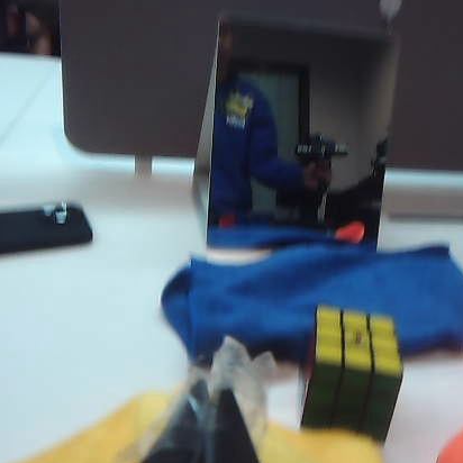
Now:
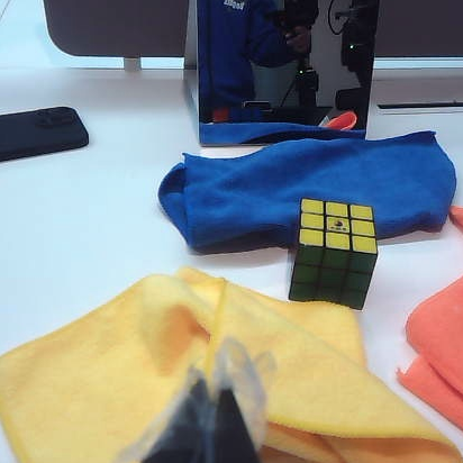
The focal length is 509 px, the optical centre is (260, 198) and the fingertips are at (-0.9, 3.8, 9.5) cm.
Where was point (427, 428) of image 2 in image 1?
out of view
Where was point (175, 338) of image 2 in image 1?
out of view
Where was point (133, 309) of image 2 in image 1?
[124, 434]
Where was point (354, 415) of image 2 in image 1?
out of view
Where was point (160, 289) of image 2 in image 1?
[156, 411]
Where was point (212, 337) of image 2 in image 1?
out of view
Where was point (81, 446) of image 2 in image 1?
out of view
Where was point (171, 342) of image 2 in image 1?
out of view
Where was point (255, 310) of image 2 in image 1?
[264, 440]
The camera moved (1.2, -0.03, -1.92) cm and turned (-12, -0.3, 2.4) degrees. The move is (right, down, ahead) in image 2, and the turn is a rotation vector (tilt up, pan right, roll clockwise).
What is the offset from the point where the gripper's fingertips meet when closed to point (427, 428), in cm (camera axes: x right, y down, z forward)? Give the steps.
Same point in image 1: out of view, so can't triangulate
Estimated depth: about 26.0 cm
Right of the camera = (x - centre x) * depth / focal length = (427 - 260) * 26.0 / 509 = 8.5 cm
Down from the camera = (y - centre y) * depth / focal length = (428 - 198) * 26.0 / 509 = 11.7 cm
From the fingertips = (right, down, depth) - fingertips = (8.5, 11.7, 26.0) - (-0.9, 3.8, 9.5) = (9.4, 7.9, 16.5) cm
Would closing now pinch that exact spot? no
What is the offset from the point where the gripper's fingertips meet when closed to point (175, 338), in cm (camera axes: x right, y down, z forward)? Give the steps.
Same point in image 1: out of view, so can't triangulate
Estimated depth: about 32.0 cm
Right of the camera = (x - centre x) * depth / focal length = (175 - 260) * 32.0 / 509 = -5.3 cm
Down from the camera = (y - centre y) * depth / focal length = (338 - 198) * 32.0 / 509 = 8.8 cm
From the fingertips = (right, down, depth) - fingertips = (-5.3, 8.8, 32.0) - (-0.9, 3.8, 9.5) = (-4.4, 5.0, 22.5) cm
Would closing now pinch that exact spot? no
